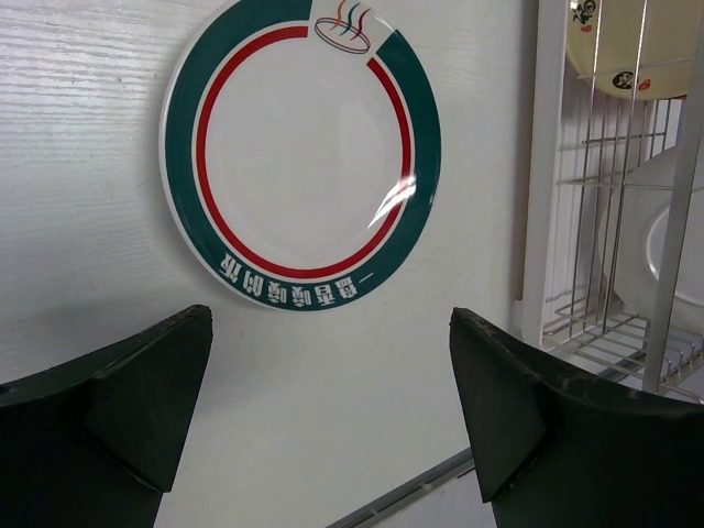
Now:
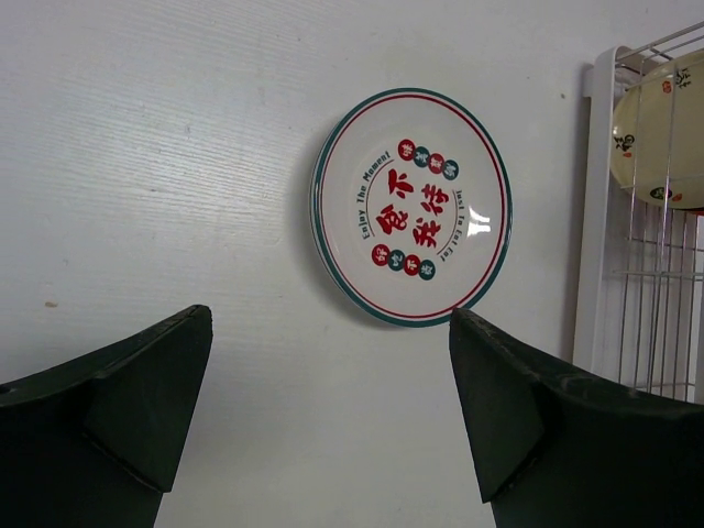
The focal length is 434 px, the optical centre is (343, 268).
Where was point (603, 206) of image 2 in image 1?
[558, 105]
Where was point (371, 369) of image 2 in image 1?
[308, 364]
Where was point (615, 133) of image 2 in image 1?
[572, 4]
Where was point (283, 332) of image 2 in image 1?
hidden
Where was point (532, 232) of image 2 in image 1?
[477, 150]
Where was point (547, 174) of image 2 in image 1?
[489, 70]
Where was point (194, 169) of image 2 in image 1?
out of view
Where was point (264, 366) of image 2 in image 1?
hidden
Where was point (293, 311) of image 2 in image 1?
hidden
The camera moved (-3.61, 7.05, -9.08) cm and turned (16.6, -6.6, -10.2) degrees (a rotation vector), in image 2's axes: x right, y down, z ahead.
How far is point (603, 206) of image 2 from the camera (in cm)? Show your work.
Match in image 1: (558, 105)
Lens distortion: small
Corrected for the turn = (558, 105) rotated by (-16.6, 6.6, 10.2) degrees = (626, 276)
Shift in y = 276 - 206 = 70 px
Pixels from centre = 276 - 268 = 8 px
Depth = (focal length * move down - pixels from centre * move ahead) / shift = (434 * 7.05 - 8 * (-9.08)) / 70 = (3059.7 - (-72.64)) / 70 = 3132.34 / 70 = 44.7 cm
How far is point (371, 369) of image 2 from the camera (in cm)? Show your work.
Match in image 1: (308, 364)
Lens distortion: small
Corrected for the turn = (308, 364) rotated by (-16.6, 6.6, 10.2) degrees = (327, 503)
Shift in y = 503 - 369 = 134 px
Pixels from centre = 503 - 268 = 235 px
Depth = (focal length * move down - pixels from centre * move ahead) / shift = (434 * 7.05 - 235 * (-9.08)) / 134 = (3059.7 - (-2133.8)) / 134 = 5193.5 / 134 = 38.8 cm
